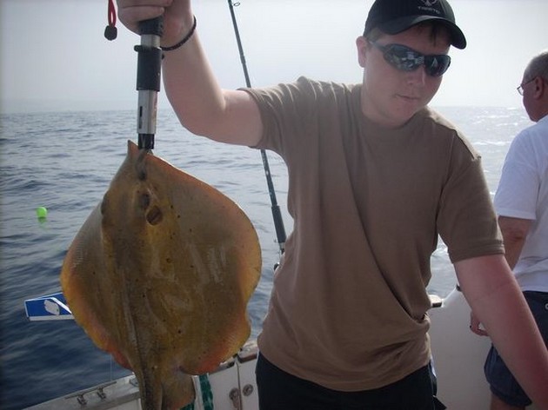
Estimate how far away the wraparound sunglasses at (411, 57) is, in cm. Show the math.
Endpoints: (371, 44), (451, 61)
True size ≈ 15.3 cm
Size in pixels = sqrt((451 - 371)^2 + (61 - 44)^2) = 82 px
Focal length ≈ 580 px
Distance from the camera = focal length * true size / size in pixels = 580 * 15.3 / 82 = 108.2 cm
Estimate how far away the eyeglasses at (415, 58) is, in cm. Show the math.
Endpoints: (370, 42), (451, 60)
True size ≈ 15.5 cm
Size in pixels = sqrt((451 - 370)^2 + (60 - 42)^2) = 83 px
Distance from the camera = focal length * true size / size in pixels = 580 * 15.5 / 83 = 108.3 cm
